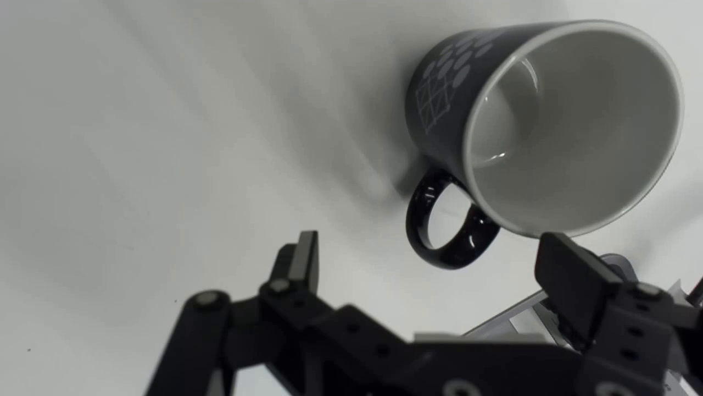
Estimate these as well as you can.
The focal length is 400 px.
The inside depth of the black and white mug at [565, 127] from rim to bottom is 3.4in.
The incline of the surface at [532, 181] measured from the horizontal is 85°.
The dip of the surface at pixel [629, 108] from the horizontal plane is 75°.
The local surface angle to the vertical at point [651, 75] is 18°.
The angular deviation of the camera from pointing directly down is 21°.
